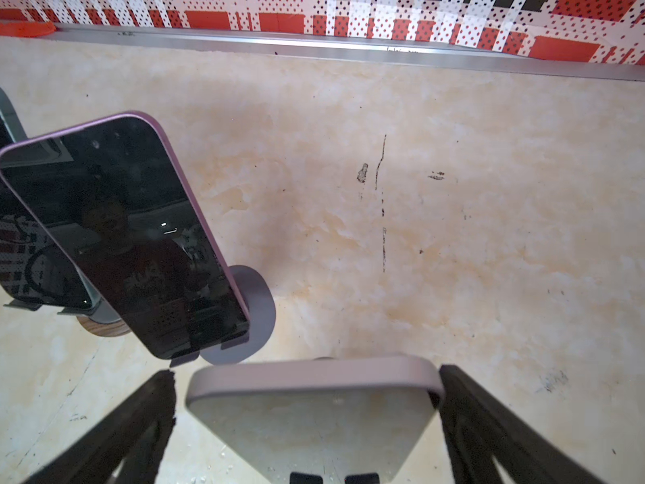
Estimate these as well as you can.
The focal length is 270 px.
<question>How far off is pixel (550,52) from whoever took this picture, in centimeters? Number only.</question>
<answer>35.9</answer>
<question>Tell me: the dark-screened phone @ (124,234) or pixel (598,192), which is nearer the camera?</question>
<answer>dark-screened phone @ (124,234)</answer>
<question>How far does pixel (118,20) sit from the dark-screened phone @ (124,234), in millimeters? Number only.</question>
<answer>487</answer>
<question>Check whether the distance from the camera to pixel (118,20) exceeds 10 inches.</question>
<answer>Yes</answer>
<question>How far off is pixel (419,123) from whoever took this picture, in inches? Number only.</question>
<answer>12.4</answer>
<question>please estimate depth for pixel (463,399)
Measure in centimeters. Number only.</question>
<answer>8.4</answer>
